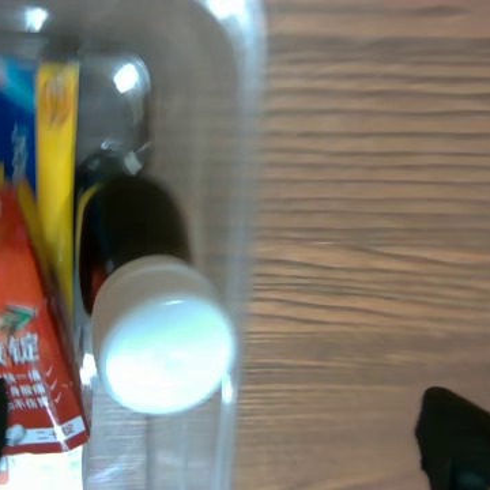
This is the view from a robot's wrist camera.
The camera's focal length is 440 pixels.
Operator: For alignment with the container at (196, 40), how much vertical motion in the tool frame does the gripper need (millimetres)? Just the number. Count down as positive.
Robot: -69
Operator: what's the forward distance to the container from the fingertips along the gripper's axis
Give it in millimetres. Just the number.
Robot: 131
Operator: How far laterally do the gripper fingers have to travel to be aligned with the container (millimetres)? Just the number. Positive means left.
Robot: 5
